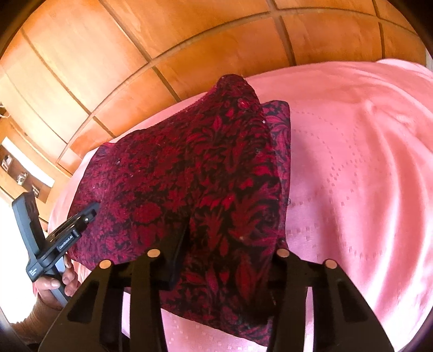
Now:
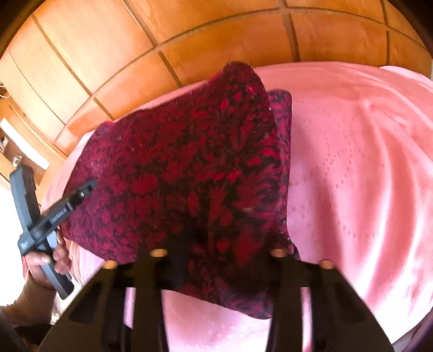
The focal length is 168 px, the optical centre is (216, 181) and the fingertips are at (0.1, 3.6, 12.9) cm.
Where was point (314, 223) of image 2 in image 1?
[319, 245]
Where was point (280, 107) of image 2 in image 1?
[277, 120]
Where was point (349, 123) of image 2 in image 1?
[352, 131]
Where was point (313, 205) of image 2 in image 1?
[318, 226]
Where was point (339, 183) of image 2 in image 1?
[344, 200]
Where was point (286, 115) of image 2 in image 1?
[284, 128]
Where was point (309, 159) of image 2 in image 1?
[313, 176]
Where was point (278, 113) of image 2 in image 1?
[276, 127]
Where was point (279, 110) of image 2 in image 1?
[276, 123]
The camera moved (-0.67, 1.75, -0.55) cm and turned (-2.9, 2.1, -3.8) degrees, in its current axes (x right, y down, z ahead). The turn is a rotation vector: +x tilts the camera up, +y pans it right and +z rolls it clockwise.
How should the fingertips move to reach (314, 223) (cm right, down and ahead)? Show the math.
Match in image 1: (319, 245)
Lens distortion: too large to triangulate
Estimated depth ≈ 12.7 cm
Right of the camera ≈ 8.7 cm
Down from the camera ≈ 3.8 cm
Offset = (right, down, depth) − fingertips = (8.7, 3.8, 12.7) − (0.1, 3.6, 12.9) = (8.6, 0.2, -0.2) cm
Between the fingers? no
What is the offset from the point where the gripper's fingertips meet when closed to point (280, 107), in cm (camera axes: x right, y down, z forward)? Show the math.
Match in image 1: (277, 120)
Lens distortion: too large to triangulate
Estimated depth ≈ 15.4 cm
Right of the camera ≈ 6.7 cm
Down from the camera ≈ -7.7 cm
Offset = (right, down, depth) − fingertips = (6.7, -7.7, 15.4) − (0.1, 3.6, 12.9) = (6.6, -11.3, 2.5) cm
Between the fingers? no
